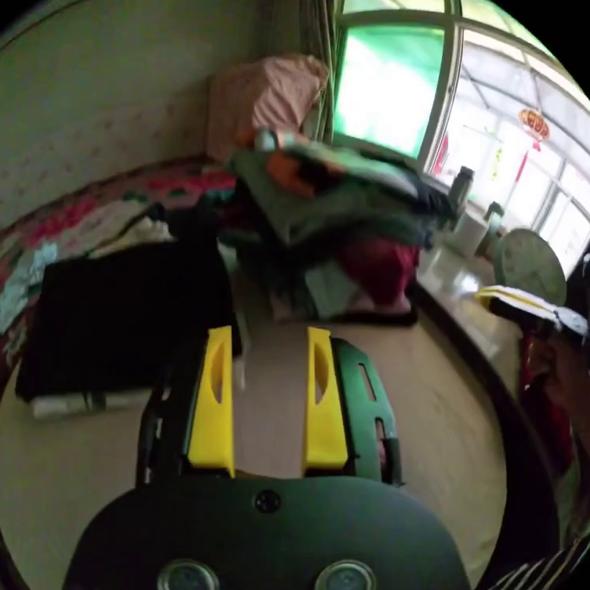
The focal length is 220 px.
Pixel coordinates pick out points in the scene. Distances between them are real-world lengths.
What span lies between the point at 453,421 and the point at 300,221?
419 millimetres

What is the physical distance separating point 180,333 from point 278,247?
17.9 centimetres

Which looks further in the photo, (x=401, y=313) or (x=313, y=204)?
(x=401, y=313)

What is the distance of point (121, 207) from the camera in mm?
857

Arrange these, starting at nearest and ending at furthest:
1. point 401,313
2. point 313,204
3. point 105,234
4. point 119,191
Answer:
point 313,204 < point 401,313 < point 105,234 < point 119,191

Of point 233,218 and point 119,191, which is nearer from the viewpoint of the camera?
point 233,218

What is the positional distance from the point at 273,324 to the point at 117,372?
0.265m

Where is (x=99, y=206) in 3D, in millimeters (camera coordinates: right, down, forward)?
(-1053, -550, 880)

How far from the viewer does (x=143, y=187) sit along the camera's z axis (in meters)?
1.071

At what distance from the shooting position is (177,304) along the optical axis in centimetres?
29.8

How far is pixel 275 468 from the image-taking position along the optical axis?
21.7 centimetres

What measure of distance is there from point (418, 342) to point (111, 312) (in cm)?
55.8

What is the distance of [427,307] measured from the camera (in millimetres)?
510

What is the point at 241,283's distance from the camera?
461mm

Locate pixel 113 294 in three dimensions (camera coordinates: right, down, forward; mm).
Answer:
(-272, -12, 264)

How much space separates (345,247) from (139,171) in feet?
6.274

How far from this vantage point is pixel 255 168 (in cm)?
29.7

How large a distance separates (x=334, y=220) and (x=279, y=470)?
32.1 centimetres

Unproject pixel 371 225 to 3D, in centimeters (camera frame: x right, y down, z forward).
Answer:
(10.6, -9.8, 29.4)

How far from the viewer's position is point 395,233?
30.9cm

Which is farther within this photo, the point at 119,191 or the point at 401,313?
the point at 119,191

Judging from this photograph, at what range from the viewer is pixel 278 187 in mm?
277

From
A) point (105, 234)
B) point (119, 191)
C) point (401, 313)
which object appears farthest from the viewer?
point (119, 191)
